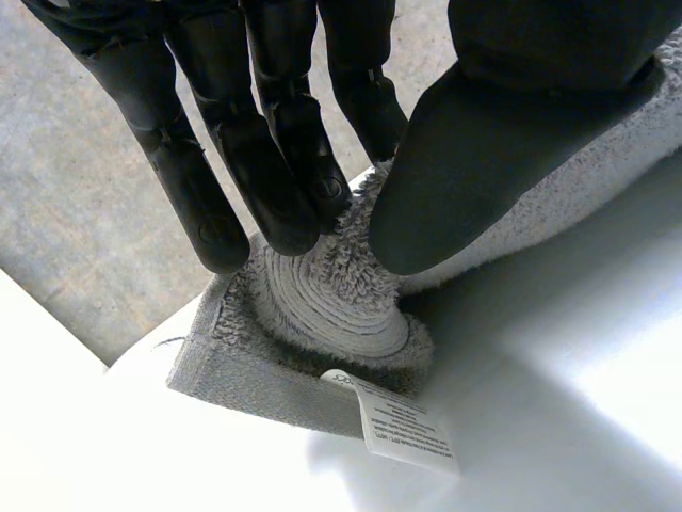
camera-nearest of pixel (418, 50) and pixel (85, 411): Pixel (85, 411).
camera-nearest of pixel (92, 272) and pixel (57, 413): Pixel (57, 413).
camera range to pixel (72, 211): 24.0 inches.
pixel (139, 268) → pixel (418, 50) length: 22.3 inches.
